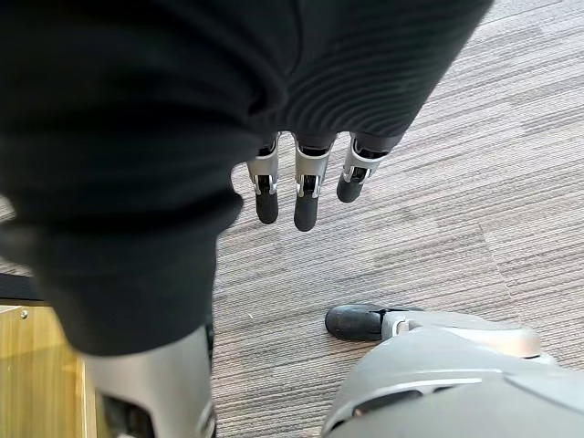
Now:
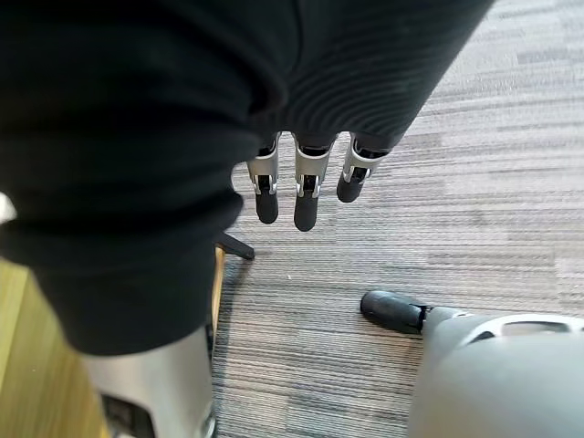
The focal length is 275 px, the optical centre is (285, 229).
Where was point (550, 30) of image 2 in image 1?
hidden
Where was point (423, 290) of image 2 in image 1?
[379, 294]
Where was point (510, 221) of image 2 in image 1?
[436, 209]
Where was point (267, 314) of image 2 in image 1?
[237, 361]
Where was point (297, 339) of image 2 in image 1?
[274, 379]
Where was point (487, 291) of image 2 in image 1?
[435, 279]
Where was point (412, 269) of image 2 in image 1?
[364, 276]
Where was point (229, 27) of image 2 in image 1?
on the gripper
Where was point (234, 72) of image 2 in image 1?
on the gripper
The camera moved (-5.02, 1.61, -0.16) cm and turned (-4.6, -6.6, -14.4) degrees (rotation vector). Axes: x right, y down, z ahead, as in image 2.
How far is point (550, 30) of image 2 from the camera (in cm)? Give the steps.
In image 1: hidden, so can't triangulate
Estimated depth ≈ 53.7 cm
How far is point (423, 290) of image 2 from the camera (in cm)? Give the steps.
In image 1: (379, 294)
Lens distortion: small
Without the rotation = (379, 294) rotated by (4.6, 6.6, 14.4) degrees = (396, 299)
Parallax in x = 396 − 423 = -27 px
Pixels from centre = 396 − 285 = 111 px
Depth = (focal length × move right − pixels from centre × move ahead) / parallax = (275 × (-5.02) − 111 × (-0.16)) / (-27) = (-1380.5 − (-17.76)) / (-27) = -1362.74 / (-27) = 50.5 cm
